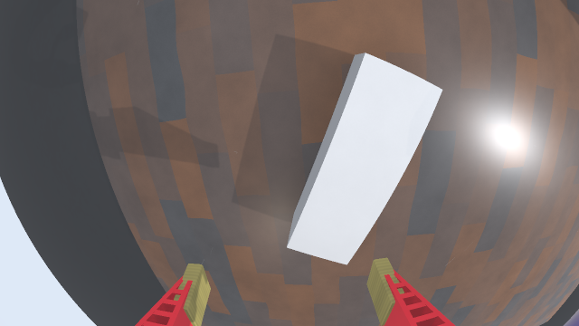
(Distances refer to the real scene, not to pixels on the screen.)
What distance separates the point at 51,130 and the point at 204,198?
5.921 feet

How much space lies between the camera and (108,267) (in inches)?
63.03

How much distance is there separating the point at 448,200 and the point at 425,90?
0.440 feet

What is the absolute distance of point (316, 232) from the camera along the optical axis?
0.570 feet

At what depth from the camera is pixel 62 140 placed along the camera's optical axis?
1.10 m

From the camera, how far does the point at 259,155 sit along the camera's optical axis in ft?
0.68

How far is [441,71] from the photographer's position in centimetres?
15.7

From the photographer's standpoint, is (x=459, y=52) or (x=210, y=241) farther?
(x=210, y=241)

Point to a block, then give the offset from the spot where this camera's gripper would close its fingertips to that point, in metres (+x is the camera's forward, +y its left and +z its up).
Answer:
(361,157), offset (0.031, -0.045, 0.063)

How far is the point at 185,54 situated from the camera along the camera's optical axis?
0.589 ft

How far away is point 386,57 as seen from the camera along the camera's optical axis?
16.1 cm

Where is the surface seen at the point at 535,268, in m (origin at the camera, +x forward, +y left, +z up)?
(0.223, -0.407, -0.175)

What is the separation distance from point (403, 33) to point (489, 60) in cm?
8.5

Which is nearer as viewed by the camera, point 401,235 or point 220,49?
point 220,49

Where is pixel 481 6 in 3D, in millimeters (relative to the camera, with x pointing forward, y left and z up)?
(125, -159, 129)

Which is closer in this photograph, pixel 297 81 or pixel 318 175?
pixel 318 175

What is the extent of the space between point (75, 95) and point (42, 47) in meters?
0.55

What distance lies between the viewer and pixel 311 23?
0.520ft
